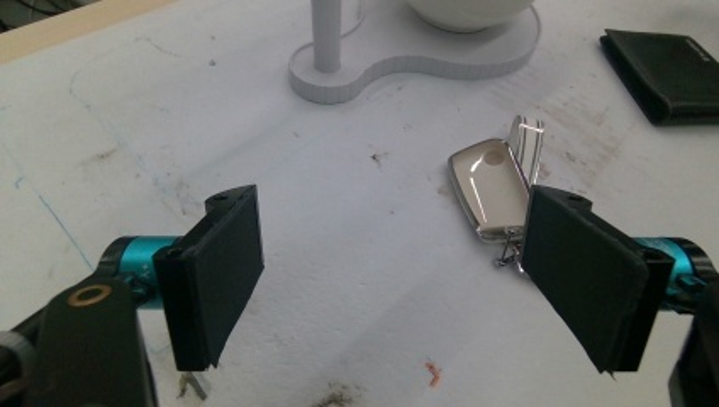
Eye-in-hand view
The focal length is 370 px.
Distance of the keys at (494,194) from camera < 30 cm? Write 1 for yes and 0 for no.
Answer:
1
Find the distance between pixel (548,385) and the keys at (494,194). Answer in a sentence.
Answer:
From pixel (548,385) to the keys at (494,194) it is 10.6 cm.
Identify the one closer to the camera: pixel (548,385) or pixel (443,82). Answer in a sentence.
Answer:
Of pixel (548,385) and pixel (443,82), the shallower in depth is pixel (548,385).
Looking at this photo, what's the depth of pixel (394,295)? Answer in a sentence.
Answer:
The estimated depth of pixel (394,295) from the camera is 20.2 cm.
how far between pixel (599,348) and pixel (173,272)
Answer in a sentence.
Answer:
The distance from pixel (599,348) to pixel (173,272) is 8.8 cm.
